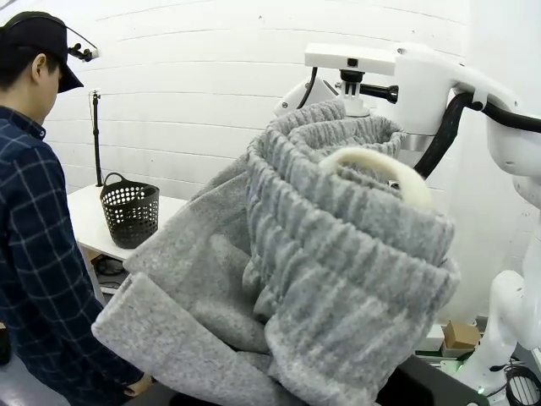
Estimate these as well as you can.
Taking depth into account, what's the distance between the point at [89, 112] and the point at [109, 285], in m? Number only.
1.24
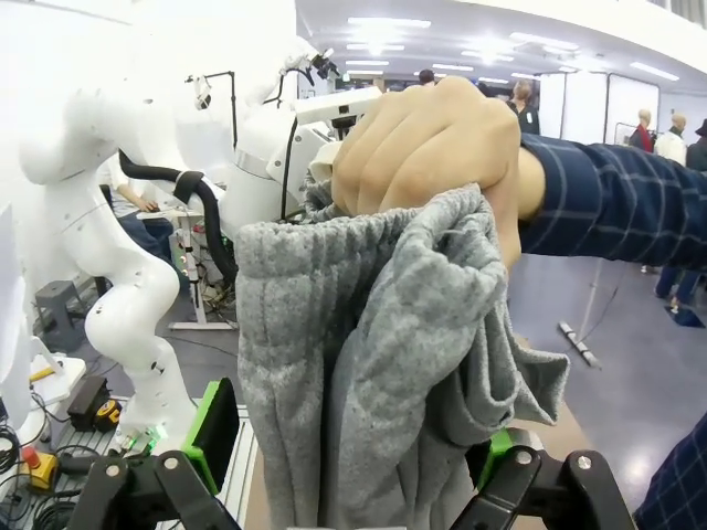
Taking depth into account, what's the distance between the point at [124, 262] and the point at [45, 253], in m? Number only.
2.67
